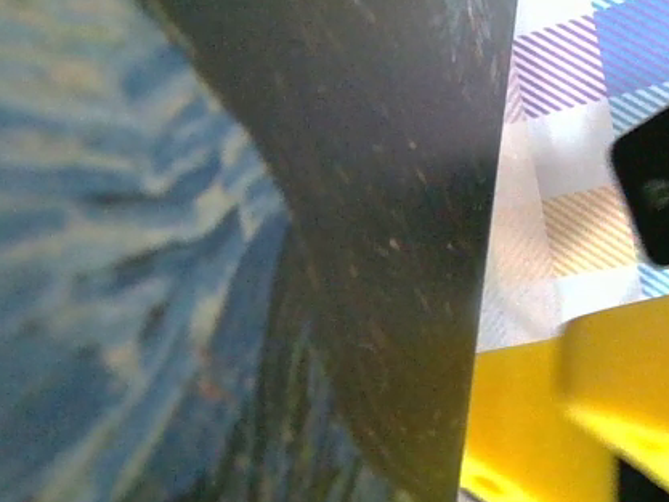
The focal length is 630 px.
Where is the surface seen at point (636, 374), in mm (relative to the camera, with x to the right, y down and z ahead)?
(43, 18, 88)

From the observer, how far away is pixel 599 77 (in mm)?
663

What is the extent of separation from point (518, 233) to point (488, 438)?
38.5 cm

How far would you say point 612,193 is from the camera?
0.67m

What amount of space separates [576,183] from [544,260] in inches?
5.59

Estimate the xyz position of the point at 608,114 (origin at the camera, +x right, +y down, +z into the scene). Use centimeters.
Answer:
(28.5, -14.1, 66.2)

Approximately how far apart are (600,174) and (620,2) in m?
0.17

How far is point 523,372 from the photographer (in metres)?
0.14

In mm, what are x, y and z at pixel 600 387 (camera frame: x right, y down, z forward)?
(38, 20, 89)

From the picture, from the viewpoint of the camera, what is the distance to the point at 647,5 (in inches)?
25.15

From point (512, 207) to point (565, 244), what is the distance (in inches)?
9.33

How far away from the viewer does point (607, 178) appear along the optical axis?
66.8 cm

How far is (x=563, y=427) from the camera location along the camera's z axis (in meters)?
0.14

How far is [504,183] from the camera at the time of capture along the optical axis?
478 mm

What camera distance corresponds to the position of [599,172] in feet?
2.20

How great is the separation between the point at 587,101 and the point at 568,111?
0.068ft

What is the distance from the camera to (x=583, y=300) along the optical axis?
689mm

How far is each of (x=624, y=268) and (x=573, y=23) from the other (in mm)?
262
